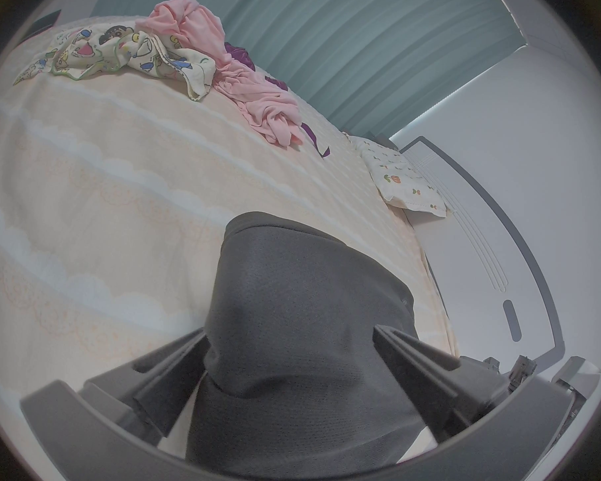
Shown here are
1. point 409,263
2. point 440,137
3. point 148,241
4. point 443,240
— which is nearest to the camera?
point 148,241

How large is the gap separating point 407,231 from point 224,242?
2.757 ft

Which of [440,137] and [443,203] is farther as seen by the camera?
[440,137]

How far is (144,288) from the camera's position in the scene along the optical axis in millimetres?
66

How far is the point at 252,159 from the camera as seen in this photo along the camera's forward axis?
18.4 cm

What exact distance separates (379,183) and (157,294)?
757 millimetres

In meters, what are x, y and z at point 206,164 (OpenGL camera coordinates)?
(-0.082, 0.068, -0.133)

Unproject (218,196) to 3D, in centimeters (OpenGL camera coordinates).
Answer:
(-6.5, 3.6, -12.7)

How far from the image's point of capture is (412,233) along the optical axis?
0.774 m

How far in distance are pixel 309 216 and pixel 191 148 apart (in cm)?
14.5

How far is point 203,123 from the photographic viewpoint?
155 mm

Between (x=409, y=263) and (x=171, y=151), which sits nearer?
(x=171, y=151)

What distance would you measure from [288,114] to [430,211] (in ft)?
2.507

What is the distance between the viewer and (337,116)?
1.250m

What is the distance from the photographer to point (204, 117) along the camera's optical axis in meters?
0.161

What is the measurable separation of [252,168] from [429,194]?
2.759ft

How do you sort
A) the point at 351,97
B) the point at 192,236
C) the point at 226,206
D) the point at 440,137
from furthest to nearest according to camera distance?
1. the point at 351,97
2. the point at 440,137
3. the point at 226,206
4. the point at 192,236

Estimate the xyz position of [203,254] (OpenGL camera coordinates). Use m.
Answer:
(-0.060, -0.009, -0.098)

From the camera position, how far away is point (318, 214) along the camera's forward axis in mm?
222

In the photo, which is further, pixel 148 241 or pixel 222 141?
pixel 222 141

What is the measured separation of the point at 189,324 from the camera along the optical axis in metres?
0.073

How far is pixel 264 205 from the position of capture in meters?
0.159

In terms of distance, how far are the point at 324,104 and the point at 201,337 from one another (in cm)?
160.2
